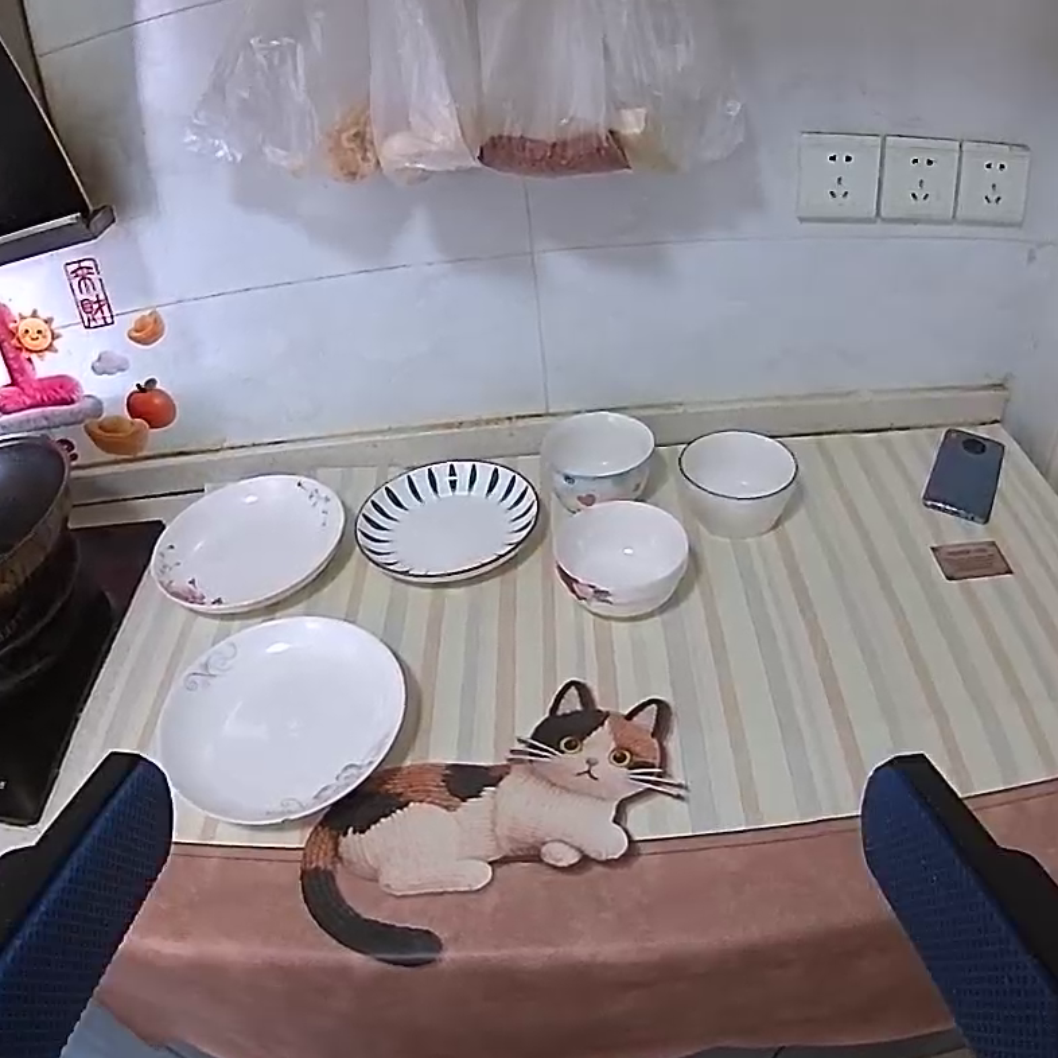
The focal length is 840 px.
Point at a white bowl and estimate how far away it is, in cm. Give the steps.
Location: (623, 551)
Endpoints: (555, 559), (687, 559)
Span in the image = 687 - 555 = 132 px
Real span ≈ 11.4 cm
Depth = focal length * real span / span in the image = 840 * 11.4 / 132 = 72.5 cm
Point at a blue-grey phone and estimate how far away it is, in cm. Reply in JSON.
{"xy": [967, 466], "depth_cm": 81.4}
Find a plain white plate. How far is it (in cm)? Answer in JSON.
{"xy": [287, 715], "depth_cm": 66.1}
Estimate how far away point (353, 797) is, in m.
0.59
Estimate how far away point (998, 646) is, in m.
0.63
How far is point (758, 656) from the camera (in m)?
0.66
